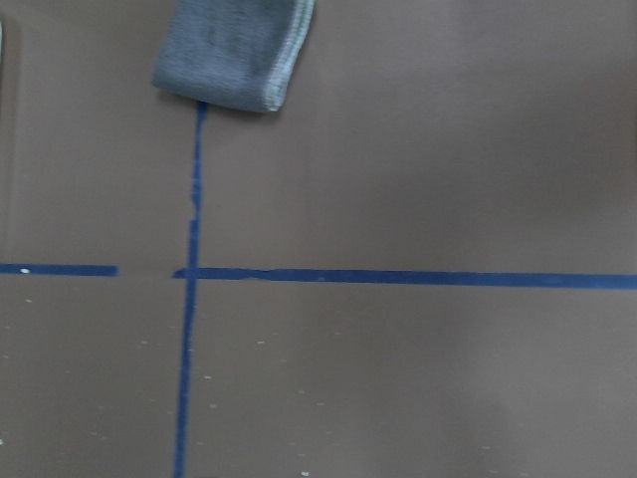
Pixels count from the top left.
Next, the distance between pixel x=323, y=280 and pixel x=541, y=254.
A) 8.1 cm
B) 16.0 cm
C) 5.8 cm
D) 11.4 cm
B
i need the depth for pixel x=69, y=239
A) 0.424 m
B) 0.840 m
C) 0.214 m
A
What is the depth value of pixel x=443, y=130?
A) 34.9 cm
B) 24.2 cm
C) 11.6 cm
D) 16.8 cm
A
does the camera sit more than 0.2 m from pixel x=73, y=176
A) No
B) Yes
B
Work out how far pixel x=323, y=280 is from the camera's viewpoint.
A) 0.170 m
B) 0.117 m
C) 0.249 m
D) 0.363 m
D
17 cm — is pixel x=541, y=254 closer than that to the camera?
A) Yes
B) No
B
